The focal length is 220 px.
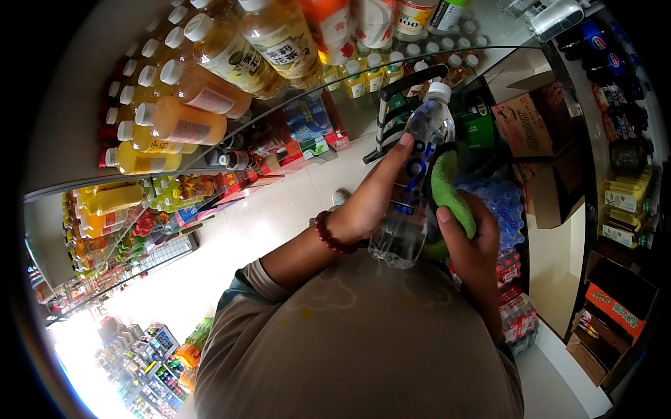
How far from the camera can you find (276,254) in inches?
12.37

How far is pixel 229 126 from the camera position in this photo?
56.3cm

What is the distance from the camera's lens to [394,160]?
0.219 meters

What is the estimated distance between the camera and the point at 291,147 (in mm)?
927

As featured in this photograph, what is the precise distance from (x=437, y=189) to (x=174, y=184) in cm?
90.2

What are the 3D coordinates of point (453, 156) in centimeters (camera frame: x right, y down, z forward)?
(11.6, -6.1, 21.8)

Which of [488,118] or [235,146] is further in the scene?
[488,118]

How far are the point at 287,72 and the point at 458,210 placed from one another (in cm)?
27.0

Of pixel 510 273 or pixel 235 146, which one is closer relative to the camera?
pixel 235 146

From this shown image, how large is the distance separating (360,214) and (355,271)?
95mm

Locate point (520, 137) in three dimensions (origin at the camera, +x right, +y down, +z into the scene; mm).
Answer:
(648, -278, 598)

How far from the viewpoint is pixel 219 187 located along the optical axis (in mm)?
961

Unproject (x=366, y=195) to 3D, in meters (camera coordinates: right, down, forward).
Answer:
(0.016, -0.016, 0.229)

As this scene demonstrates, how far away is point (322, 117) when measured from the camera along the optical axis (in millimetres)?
787

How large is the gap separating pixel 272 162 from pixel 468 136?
45.71 inches

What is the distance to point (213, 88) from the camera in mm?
220

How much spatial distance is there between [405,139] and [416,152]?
0.064 feet

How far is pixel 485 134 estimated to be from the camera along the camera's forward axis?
98.7 cm

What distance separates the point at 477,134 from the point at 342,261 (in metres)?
1.199

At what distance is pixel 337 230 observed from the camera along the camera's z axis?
256mm
